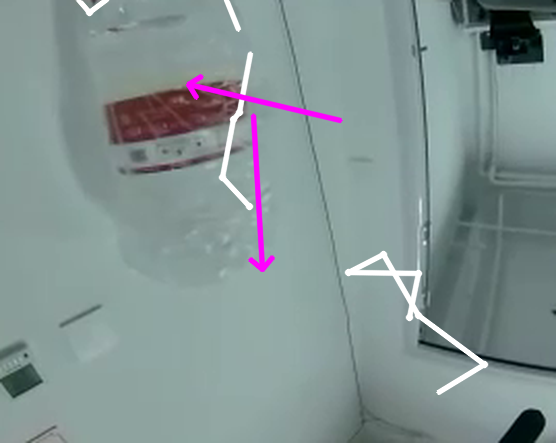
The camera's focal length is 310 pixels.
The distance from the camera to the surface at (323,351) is 50 in.
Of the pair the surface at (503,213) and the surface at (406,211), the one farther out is the surface at (503,213).
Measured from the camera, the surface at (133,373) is 25 in away.
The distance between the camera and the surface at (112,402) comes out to 24 in.
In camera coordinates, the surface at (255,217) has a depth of 18 in.
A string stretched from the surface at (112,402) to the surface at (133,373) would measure 3 in.
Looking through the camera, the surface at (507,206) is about 140 in away.
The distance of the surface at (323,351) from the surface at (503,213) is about 139 in.
